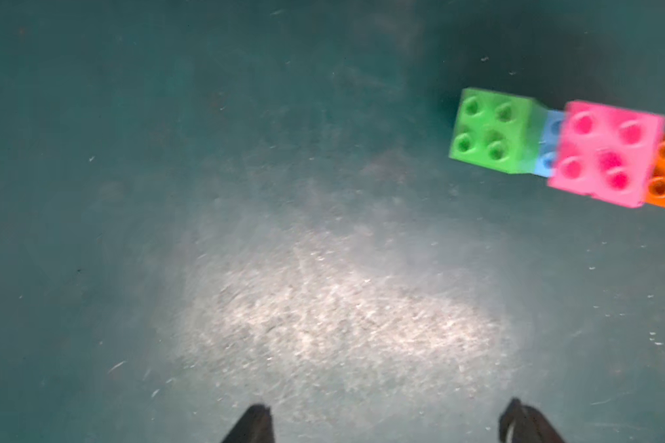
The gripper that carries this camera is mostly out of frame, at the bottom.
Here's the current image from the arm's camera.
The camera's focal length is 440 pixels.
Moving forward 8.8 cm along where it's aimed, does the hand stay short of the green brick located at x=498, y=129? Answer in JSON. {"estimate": true}
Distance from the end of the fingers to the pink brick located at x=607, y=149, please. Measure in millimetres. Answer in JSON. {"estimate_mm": 131}
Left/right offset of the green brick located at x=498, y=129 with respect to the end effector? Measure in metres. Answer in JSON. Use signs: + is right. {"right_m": 0.047}
